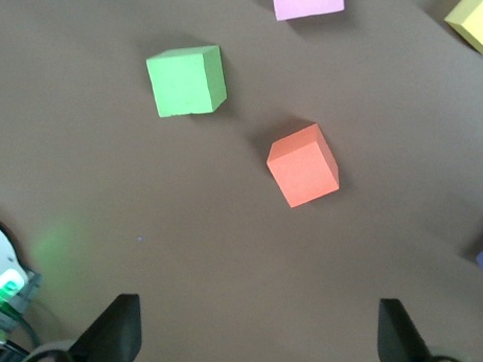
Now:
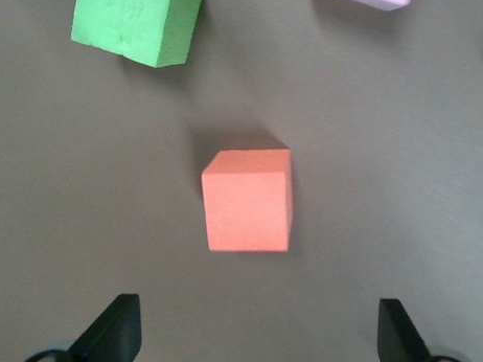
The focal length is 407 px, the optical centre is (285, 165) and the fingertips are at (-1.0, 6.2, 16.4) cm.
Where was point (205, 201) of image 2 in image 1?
[276, 178]
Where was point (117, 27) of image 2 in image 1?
[182, 98]
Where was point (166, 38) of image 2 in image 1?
[211, 90]
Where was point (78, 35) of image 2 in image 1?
[163, 112]
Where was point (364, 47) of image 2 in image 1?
[336, 36]
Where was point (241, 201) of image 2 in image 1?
[297, 169]
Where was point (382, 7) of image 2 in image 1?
[333, 13]
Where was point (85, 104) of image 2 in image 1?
[179, 151]
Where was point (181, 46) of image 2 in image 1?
[221, 89]
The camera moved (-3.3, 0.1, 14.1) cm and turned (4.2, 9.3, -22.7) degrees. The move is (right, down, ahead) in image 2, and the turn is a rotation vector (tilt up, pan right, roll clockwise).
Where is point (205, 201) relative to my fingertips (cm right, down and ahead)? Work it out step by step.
Match in image 1: (276, 178)
Lens distortion: small
Corrected for the turn = (276, 178) rotated by (-4.2, -9.3, 22.7) degrees = (200, 190)
Parallax in y = 190 - 201 = -11 px
Pixels from centre = 190 - 165 = 25 px
Depth = (focal length * move down - pixels from centre * move ahead) / parallax = (407 * 0.1 - 25 * 14.1) / (-11) = (40.7 - 352.5) / (-11) = -311.8 / (-11) = 28.3 cm
Right of the camera = (x - centre x) * depth / focal length = (205 - 285) * 28.3 / 407 = -5.6 cm
Down from the camera = (y - centre y) * depth / focal length = (201 - 165) * 28.3 / 407 = 2.5 cm
From the fingertips = (right, down, depth) - fingertips = (-5.6, 2.5, 28.3) - (-1.0, 6.2, 16.4) = (-4.6, -3.7, 11.9) cm
Is that point where the fingertips would close? no
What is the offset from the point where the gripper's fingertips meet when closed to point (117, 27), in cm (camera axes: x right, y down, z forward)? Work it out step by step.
Match in image 1: (182, 98)
Lens distortion: small
Corrected for the turn = (182, 98) rotated by (-4.2, -9.3, 22.7) degrees = (142, 76)
Parallax in y = 76 - 27 = 49 px
Pixels from centre = 76 - 165 = -89 px
Depth = (focal length * move down - pixels from centre * move ahead) / parallax = (407 * 0.1 - (-89) * 14.1) / 49 = (40.7 - (-1254.9)) / 49 = 1295.6 / 49 = 26.4 cm
Right of the camera ≈ -11.0 cm
Down from the camera ≈ -9.0 cm
From the fingertips = (right, down, depth) - fingertips = (-11.0, -9.0, 26.4) - (-1.0, 6.2, 16.4) = (-10.0, -15.2, 10.0) cm
Is that point where the fingertips would close? no
